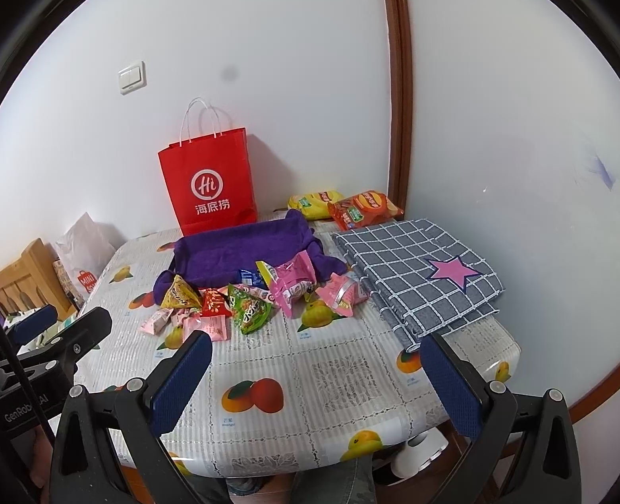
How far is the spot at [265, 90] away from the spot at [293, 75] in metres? 0.089
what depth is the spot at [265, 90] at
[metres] 0.572
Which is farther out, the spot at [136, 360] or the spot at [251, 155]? spot at [251, 155]
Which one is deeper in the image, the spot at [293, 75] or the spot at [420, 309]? spot at [293, 75]
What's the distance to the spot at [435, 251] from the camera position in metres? 0.487
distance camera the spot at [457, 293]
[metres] 0.361
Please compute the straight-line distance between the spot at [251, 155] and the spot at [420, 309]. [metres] 0.605
